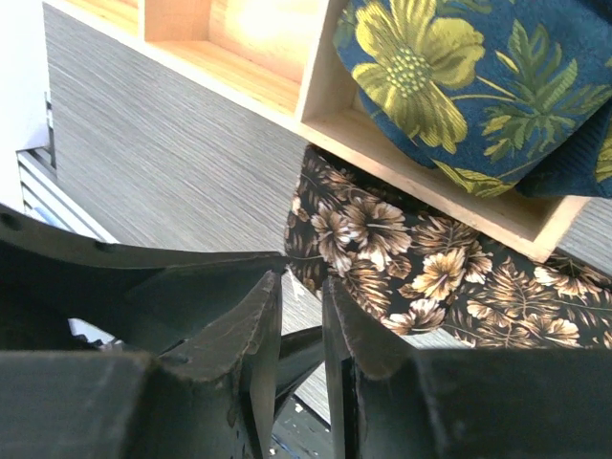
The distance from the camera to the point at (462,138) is 12.3 centimetres.
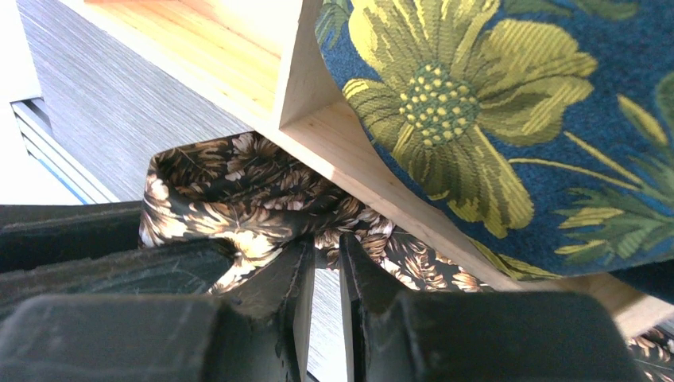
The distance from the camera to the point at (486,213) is 6.4 centimetres.
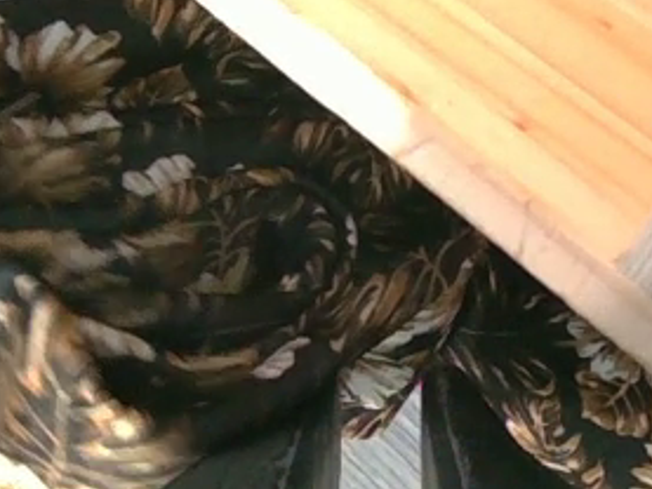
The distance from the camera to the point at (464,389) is 12.3 centimetres.
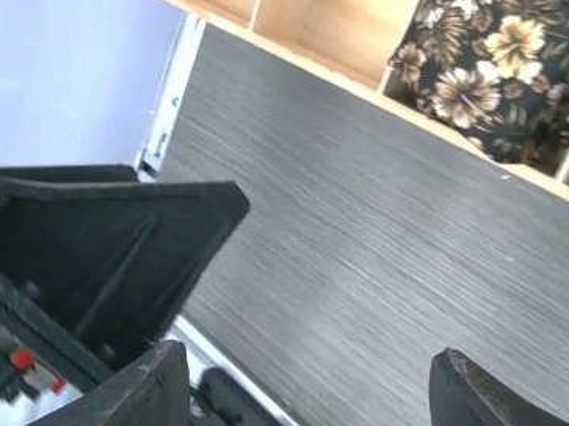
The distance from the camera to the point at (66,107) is 56.6 centimetres.
